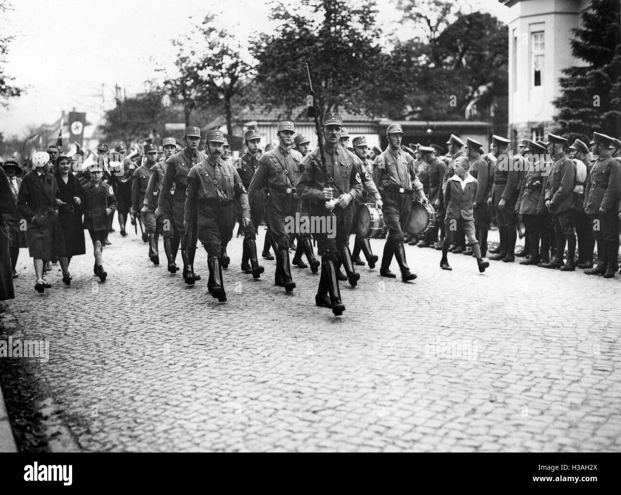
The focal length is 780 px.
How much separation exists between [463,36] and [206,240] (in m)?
48.7

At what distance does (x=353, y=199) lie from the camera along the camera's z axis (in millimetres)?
8953

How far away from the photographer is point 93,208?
1273 cm

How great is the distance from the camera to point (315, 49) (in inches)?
942

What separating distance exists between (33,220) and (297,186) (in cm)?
448

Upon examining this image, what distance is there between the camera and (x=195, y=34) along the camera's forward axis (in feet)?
99.4

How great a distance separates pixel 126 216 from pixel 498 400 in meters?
17.5

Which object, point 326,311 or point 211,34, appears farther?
point 211,34

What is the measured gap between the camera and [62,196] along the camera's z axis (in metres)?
11.9

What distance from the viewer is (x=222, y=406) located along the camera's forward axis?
5.53 m

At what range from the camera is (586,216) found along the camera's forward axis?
41.0ft

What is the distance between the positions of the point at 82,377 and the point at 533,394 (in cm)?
370

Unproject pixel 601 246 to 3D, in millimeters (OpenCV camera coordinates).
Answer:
(4438, -22, 11852)

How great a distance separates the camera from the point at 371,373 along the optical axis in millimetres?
6273

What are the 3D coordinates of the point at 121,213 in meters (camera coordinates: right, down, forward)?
(-5.17, -0.94, 21.25)

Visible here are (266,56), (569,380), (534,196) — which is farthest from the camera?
(266,56)

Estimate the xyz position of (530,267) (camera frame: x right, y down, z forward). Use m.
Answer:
(3.69, 0.33, 12.98)

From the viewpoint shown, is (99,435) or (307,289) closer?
(99,435)

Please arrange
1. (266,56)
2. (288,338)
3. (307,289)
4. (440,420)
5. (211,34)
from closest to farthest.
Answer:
(440,420)
(288,338)
(307,289)
(266,56)
(211,34)

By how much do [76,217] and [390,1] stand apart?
3934 cm

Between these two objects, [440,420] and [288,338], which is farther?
[288,338]

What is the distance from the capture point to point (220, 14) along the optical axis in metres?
29.2

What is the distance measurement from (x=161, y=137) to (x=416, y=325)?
42.1m
